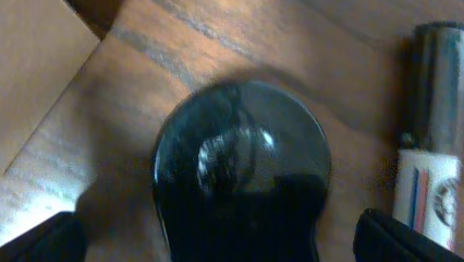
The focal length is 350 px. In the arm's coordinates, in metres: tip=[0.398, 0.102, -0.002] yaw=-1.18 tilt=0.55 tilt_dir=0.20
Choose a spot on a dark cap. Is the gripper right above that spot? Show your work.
Dark cap: pixel (432, 124)
Spot straight below the gripper: (214, 237)
Error right in the image: about 0.061 m
Error up in the image: about 0.030 m
Image right, in the arm's axes = (cos(yaw), sin(yaw)) = (cos(-1.18), sin(-1.18)) = (0.381, -0.925)
Image up, in the arm's axes = (-sin(yaw), cos(yaw)) = (0.925, 0.381)
Move = error right * image right + error up * image up = 0.061 * (0.381, -0.925) + 0.030 * (0.925, 0.381) = (0.051, -0.045) m
New position = tip + move = (0.398, 0.102) + (0.051, -0.045) = (0.449, 0.057) m
Length of the move = sqrt(0.051^2 + (-0.045)^2) = 0.068 m
Lined up (within 0.02 m)? 0.068 >= 0.02, so no
